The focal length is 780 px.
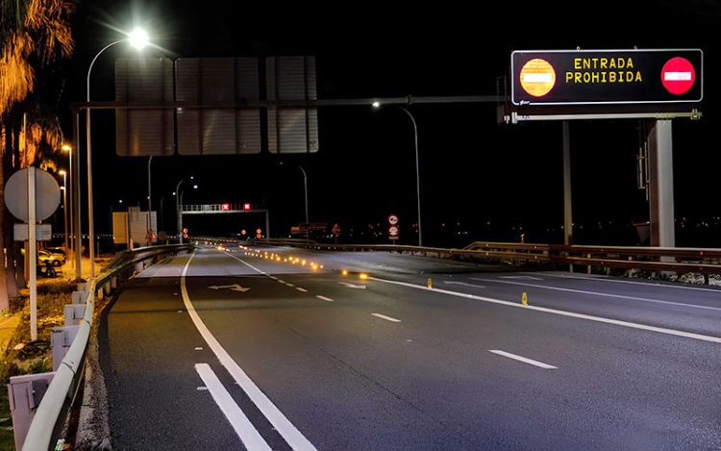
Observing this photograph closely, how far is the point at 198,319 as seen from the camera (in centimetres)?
1608

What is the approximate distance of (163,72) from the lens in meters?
25.1

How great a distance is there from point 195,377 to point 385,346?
3.25 metres

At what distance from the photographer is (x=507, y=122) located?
2744 cm

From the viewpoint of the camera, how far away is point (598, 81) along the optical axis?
2881 centimetres

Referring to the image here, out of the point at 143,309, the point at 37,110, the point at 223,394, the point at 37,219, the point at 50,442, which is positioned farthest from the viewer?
the point at 37,110

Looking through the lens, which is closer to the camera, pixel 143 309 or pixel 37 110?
pixel 143 309

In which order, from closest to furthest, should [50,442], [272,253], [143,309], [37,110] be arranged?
[50,442], [143,309], [37,110], [272,253]

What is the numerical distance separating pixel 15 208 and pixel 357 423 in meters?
8.76

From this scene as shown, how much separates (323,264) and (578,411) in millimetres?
34596

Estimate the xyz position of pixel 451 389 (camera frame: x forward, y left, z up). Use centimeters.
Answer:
(848, -99, -179)

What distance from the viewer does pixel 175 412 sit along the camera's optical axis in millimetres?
7715

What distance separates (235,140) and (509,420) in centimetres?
2086

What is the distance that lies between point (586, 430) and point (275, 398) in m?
3.23

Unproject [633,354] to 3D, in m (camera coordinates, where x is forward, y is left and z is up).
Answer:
(10.70, -3.75, -1.77)

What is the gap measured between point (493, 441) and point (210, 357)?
575 centimetres

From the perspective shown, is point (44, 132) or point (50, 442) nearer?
point (50, 442)

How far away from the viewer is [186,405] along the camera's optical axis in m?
8.03

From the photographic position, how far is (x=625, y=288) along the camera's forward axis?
73.5 ft

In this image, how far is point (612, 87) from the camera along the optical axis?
28812mm

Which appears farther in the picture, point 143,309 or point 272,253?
point 272,253

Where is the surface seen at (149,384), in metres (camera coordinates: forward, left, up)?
(9.21, 2.49, -1.87)

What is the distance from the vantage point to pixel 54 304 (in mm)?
20906
